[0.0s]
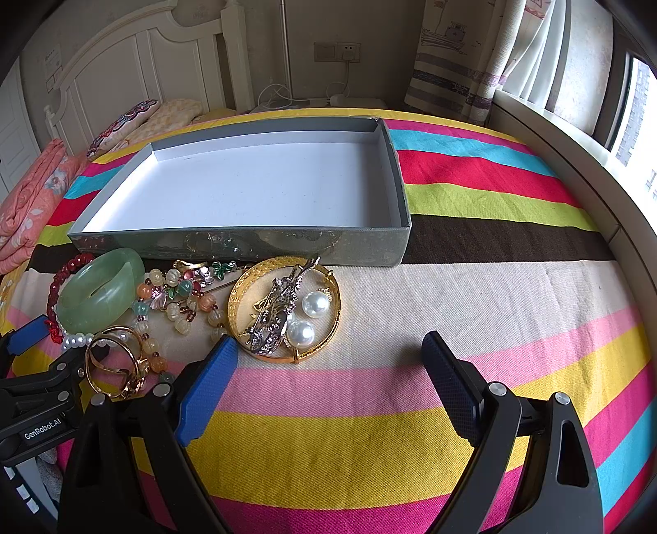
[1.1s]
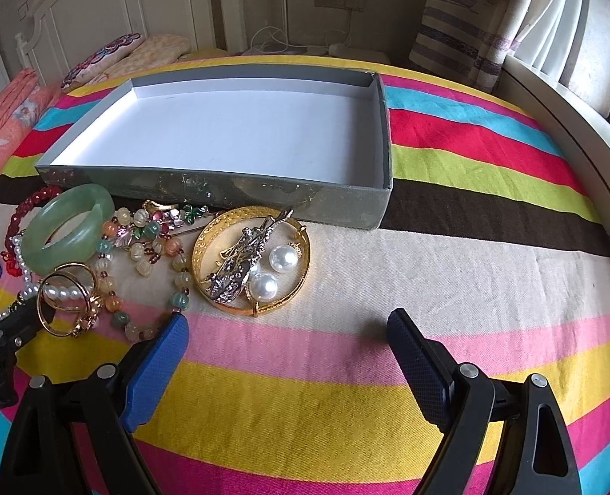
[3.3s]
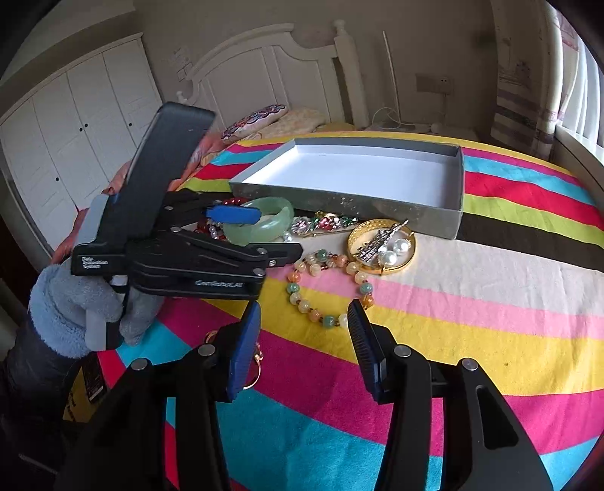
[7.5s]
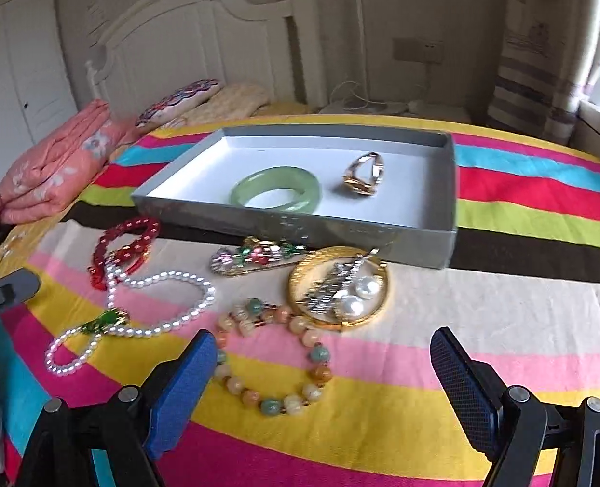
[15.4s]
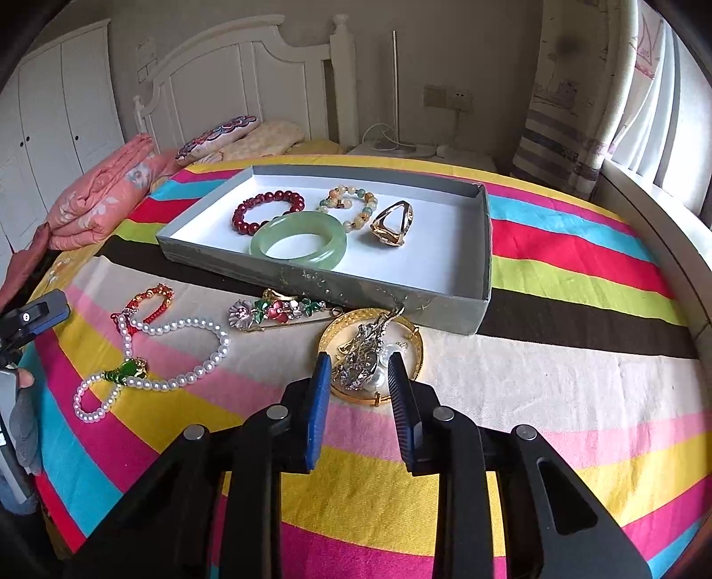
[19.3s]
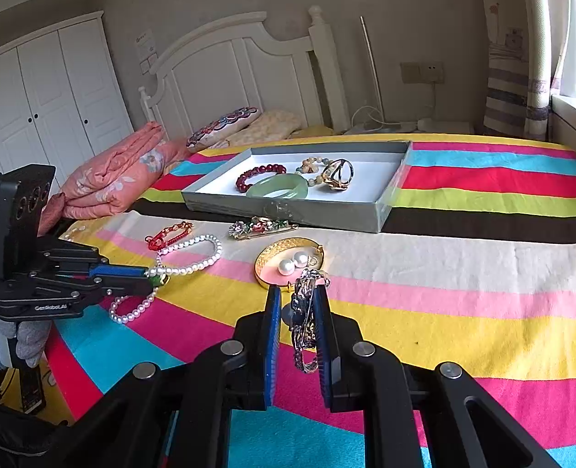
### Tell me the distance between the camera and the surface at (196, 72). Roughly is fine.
139 cm

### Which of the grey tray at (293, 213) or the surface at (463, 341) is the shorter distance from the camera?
the surface at (463, 341)

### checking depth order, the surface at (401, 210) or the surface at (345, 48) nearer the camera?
the surface at (401, 210)

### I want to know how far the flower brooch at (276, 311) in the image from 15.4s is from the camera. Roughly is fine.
17 cm

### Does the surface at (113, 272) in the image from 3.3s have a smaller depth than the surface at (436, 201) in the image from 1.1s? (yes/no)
yes

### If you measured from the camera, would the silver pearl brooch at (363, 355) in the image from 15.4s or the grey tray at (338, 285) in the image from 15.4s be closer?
the silver pearl brooch

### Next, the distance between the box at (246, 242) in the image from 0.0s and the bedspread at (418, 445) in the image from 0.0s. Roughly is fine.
13 cm

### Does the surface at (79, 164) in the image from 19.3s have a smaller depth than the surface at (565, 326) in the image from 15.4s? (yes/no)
no

